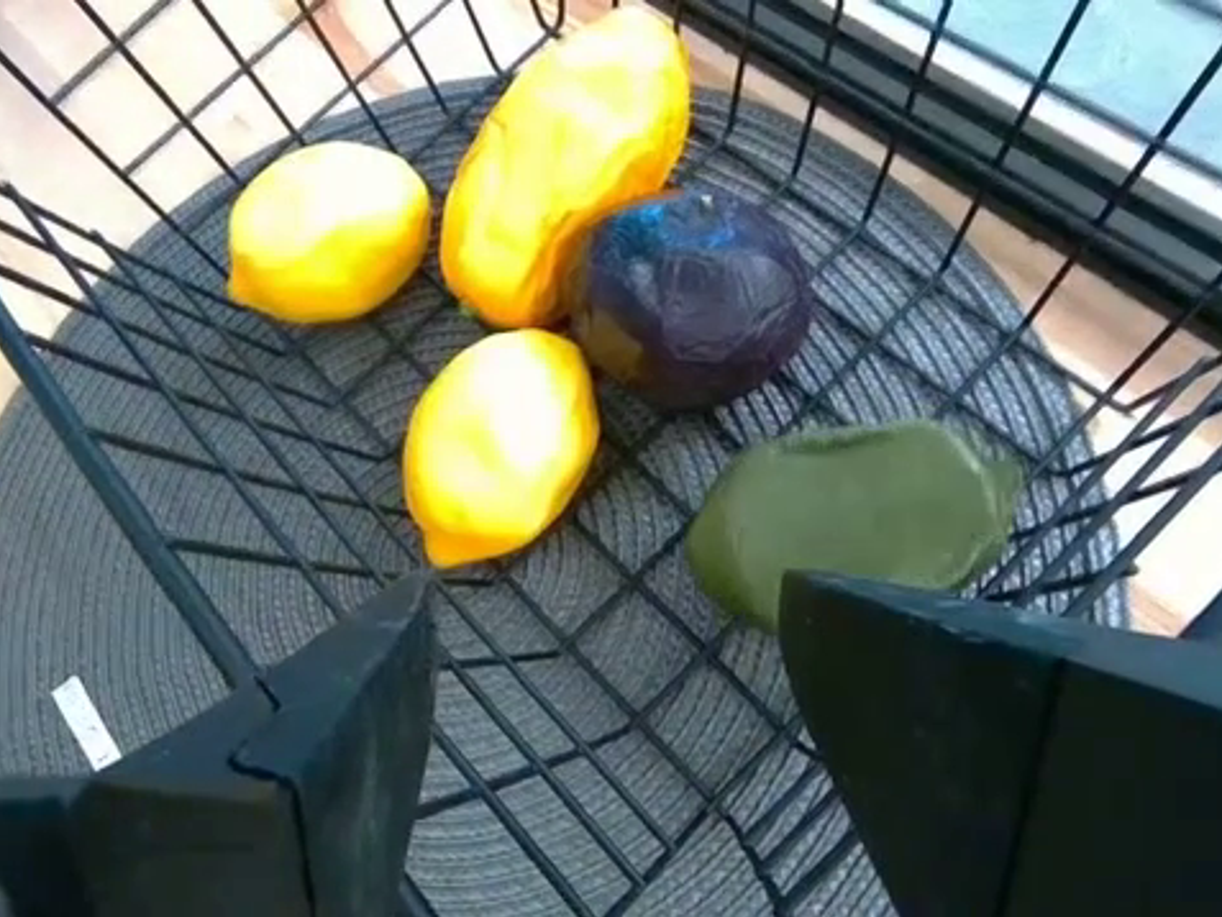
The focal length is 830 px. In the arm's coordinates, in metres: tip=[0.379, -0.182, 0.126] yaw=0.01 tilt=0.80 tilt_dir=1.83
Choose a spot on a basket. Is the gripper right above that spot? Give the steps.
Basket: pixel (654, 772)
Going straight down, the gripper lands at: (693, 717)
Offset right in the image ≈ -0.012 m
Offset up in the image ≈ -0.014 m
Image right, in the arm's axes = (cos(yaw), sin(yaw)) = (cos(0.01), sin(0.01)) = (1.000, 0.010)
Image up, in the arm's axes = (-sin(yaw), cos(yaw)) = (-0.010, 1.000)
Move = offset right * image right + offset up * image up = -0.012 * (1.000, 0.010) + (-0.014) * (-0.010, 1.000) = (-0.012, -0.014) m
Target = tip + move = (0.379, -0.182) + (-0.012, -0.014) = (0.367, -0.196) m
Length of the move = sqrt((-0.012)^2 + (-0.014)^2) = 0.018 m
Lined up (within 0.02 m)? 0.018 < 0.02, so yes
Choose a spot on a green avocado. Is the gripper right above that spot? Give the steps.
Green avocado: pixel (859, 500)
Going straight down, the gripper lands at: (693, 717)
Offset right in the image ≈ 0.043 m
Offset up in the image ≈ 0.041 m
Image right, in the arm's axes = (cos(yaw), sin(yaw)) = (cos(0.01), sin(0.01)) = (1.000, 0.010)
Image up, in the arm's axes = (-sin(yaw), cos(yaw)) = (-0.010, 1.000)
Move = offset right * image right + offset up * image up = 0.043 * (1.000, 0.010) + 0.041 * (-0.010, 1.000) = (0.043, 0.041) m
Target = tip + move = (0.379, -0.182) + (0.043, 0.041) = (0.422, -0.141) m
Length of the move = sqrt(0.043^2 + 0.041^2) = 0.059 m
Lined up (within 0.02 m)? 0.059 >= 0.02, so no
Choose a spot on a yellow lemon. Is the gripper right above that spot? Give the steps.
Yellow lemon: pixel (505, 418)
Going straight down, the gripper lands at: (693, 717)
Offset right in the image ≈ -0.040 m
Offset up in the image ≈ 0.070 m
Image right, in the arm's axes = (cos(yaw), sin(yaw)) = (cos(0.01), sin(0.01)) = (1.000, 0.010)
Image up, in the arm's axes = (-sin(yaw), cos(yaw)) = (-0.010, 1.000)
Move = offset right * image right + offset up * image up = -0.040 * (1.000, 0.010) + 0.070 * (-0.010, 1.000) = (-0.041, 0.070) m
Target = tip + move = (0.379, -0.182) + (-0.041, 0.070) = (0.338, -0.112) m
Length of the move = sqrt((-0.041)^2 + 0.070^2) = 0.081 m
Lined up (within 0.02 m)? 0.081 >= 0.02, so no
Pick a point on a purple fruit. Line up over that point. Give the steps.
Purple fruit: pixel (687, 277)
Going straight down, the gripper lands at: (693, 717)
Offset right in the image ≈ 0.010 m
Offset up in the image ≈ 0.098 m
Image right, in the arm's axes = (cos(yaw), sin(yaw)) = (cos(0.01), sin(0.01)) = (1.000, 0.010)
Image up, in the arm's axes = (-sin(yaw), cos(yaw)) = (-0.010, 1.000)
Move = offset right * image right + offset up * image up = 0.010 * (1.000, 0.010) + 0.098 * (-0.010, 1.000) = (0.009, 0.098) m
Target = tip + move = (0.379, -0.182) + (0.009, 0.098) = (0.388, -0.084) m
Length of the move = sqrt(0.009^2 + 0.098^2) = 0.098 m
Lined up before moving (within 0.02 m)? 0.098 >= 0.02, so no
